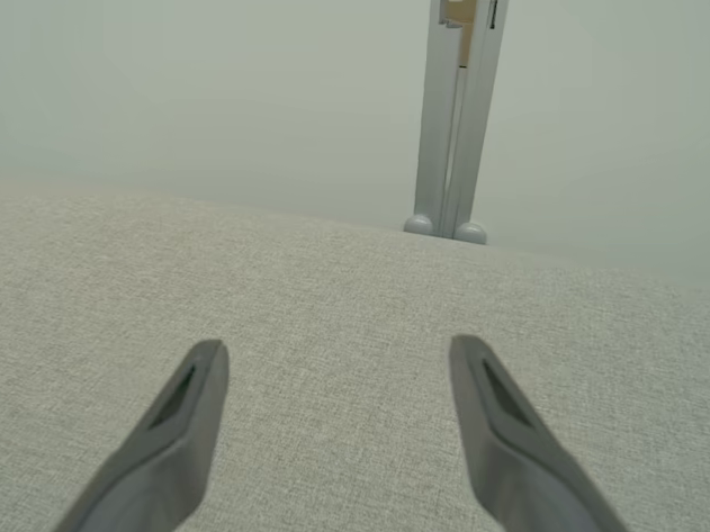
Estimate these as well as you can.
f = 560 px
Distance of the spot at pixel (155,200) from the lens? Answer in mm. approximately 496 mm
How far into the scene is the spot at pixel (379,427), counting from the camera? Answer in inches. approximately 10.3 in
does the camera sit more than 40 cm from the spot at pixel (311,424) no
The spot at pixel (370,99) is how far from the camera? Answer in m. approximately 0.692 m
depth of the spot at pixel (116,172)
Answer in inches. approximately 34.5 in
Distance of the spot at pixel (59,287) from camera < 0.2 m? no
